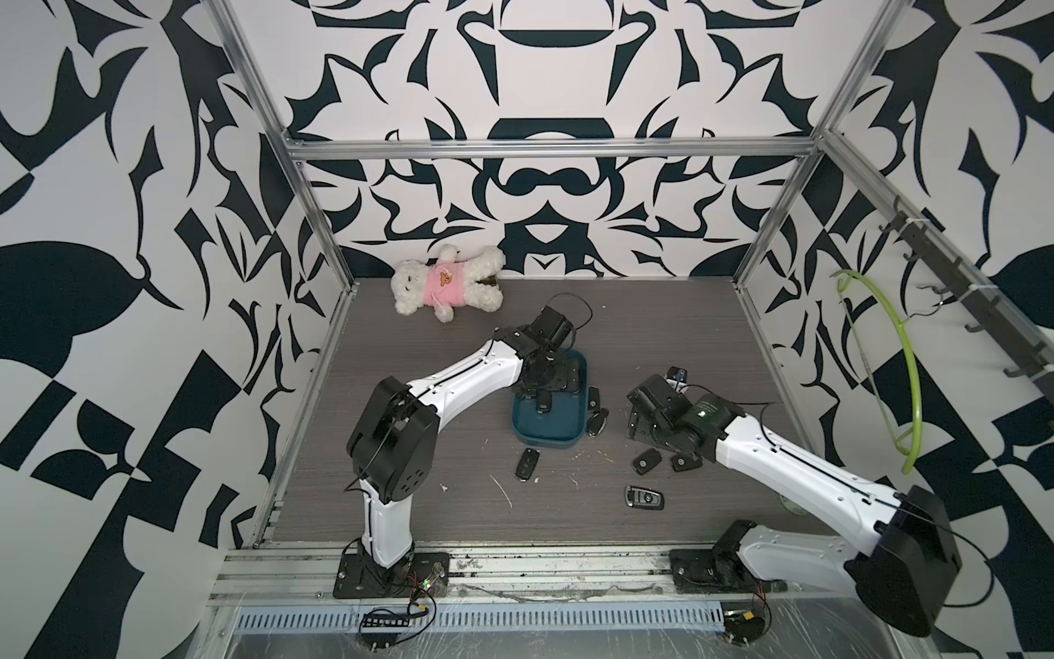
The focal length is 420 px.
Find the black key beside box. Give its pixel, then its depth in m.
(598, 419), 0.946 m
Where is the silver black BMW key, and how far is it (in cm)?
(636, 497), 82.8 cm
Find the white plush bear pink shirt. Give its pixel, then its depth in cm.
(444, 285), 110.1 cm
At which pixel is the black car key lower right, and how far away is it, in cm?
(678, 462), 87.3 cm
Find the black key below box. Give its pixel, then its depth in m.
(527, 463), 0.868 m
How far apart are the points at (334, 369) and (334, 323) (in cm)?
20.5
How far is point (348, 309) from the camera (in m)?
1.188
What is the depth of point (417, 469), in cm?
49.7
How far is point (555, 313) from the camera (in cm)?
72.2
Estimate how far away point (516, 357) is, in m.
0.615
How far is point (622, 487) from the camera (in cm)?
85.1
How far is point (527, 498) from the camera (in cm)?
84.4
